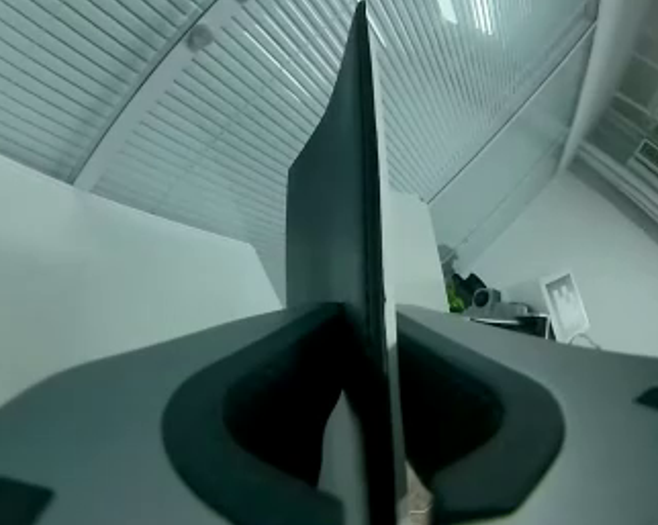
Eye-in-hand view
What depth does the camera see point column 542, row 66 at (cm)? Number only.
100.4
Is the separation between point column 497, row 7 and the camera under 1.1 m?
yes
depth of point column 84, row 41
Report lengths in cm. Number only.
29.5
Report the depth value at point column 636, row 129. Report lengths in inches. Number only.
88.5
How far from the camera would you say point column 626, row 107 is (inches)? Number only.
84.5
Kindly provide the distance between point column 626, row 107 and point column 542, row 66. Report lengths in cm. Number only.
255.1
